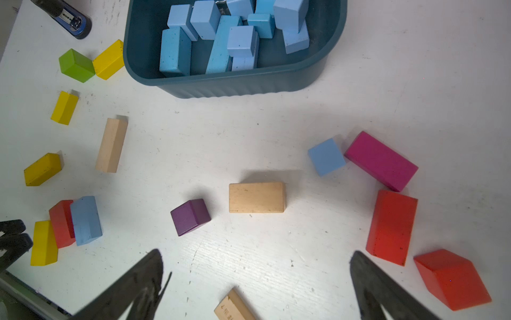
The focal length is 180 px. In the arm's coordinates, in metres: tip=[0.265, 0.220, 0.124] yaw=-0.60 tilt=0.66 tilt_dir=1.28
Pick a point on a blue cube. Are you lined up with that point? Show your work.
Blue cube: pixel (325, 155)
Spot straight below the gripper: (280, 223)
Offset right in the image ≈ 0.051 m
Offset up in the image ≈ 0.070 m
Image right, in the arm's axes = (cos(yaw), sin(yaw)) = (cos(-0.60), sin(-0.60)) = (0.825, -0.565)
Image up, in the arm's axes = (-sin(yaw), cos(yaw)) = (0.565, 0.825)
Move = offset right · image right + offset up · image up = 0.051 · (0.825, -0.565) + 0.070 · (0.565, 0.825) = (0.082, 0.029) m
New position = tip + move = (0.265, 0.220) + (0.082, 0.029) = (0.347, 0.249) m
Length of the move = √(0.082² + 0.029²) = 0.087 m
Lined up (within 0.02 m)? 0.087 ≥ 0.02, so no
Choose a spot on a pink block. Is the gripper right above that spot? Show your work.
Pink block: pixel (380, 161)
Spot straight below the gripper: (280, 223)
Offset right in the image ≈ 0.103 m
Offset up in the image ≈ 0.062 m
Image right, in the arm's axes = (cos(yaw), sin(yaw)) = (cos(-0.60), sin(-0.60)) = (0.825, -0.565)
Image up, in the arm's axes = (-sin(yaw), cos(yaw)) = (0.565, 0.825)
Move = offset right · image right + offset up · image up = 0.103 · (0.825, -0.565) + 0.062 · (0.565, 0.825) = (0.120, -0.007) m
New position = tip + move = (0.265, 0.220) + (0.120, -0.007) = (0.385, 0.213) m
Length of the move = √(0.120² + (-0.007)²) = 0.120 m
Lined up (within 0.02 m)? 0.120 ≥ 0.02, so no
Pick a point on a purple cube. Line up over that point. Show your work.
Purple cube: pixel (190, 215)
Spot straight below the gripper: (280, 223)
Offset right in the image ≈ -0.098 m
Offset up in the image ≈ 0.008 m
Image right, in the arm's axes = (cos(yaw), sin(yaw)) = (cos(-0.60), sin(-0.60)) = (0.825, -0.565)
Image up, in the arm's axes = (-sin(yaw), cos(yaw)) = (0.565, 0.825)
Move = offset right · image right + offset up · image up = -0.098 · (0.825, -0.565) + 0.008 · (0.565, 0.825) = (-0.076, 0.062) m
New position = tip + move = (0.265, 0.220) + (-0.076, 0.062) = (0.189, 0.282) m
Length of the move = √((-0.076)² + 0.062²) = 0.098 m
Lined up to begin with (within 0.02 m)? 0.098 ≥ 0.02, so no
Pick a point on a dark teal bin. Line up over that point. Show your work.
Dark teal bin: pixel (284, 72)
Spot straight below the gripper: (280, 223)
Offset right in the image ≈ 0.013 m
Offset up in the image ≈ 0.134 m
Image right, in the arm's axes = (cos(yaw), sin(yaw)) = (cos(-0.60), sin(-0.60)) = (0.825, -0.565)
Image up, in the arm's axes = (-sin(yaw), cos(yaw)) = (0.565, 0.825)
Move = offset right · image right + offset up · image up = 0.013 · (0.825, -0.565) + 0.134 · (0.565, 0.825) = (0.086, 0.103) m
New position = tip + move = (0.265, 0.220) + (0.086, 0.103) = (0.351, 0.323) m
Length of the move = √(0.086² + 0.103²) = 0.134 m
Lined up to begin with (within 0.02 m)? 0.134 ≥ 0.02, so no
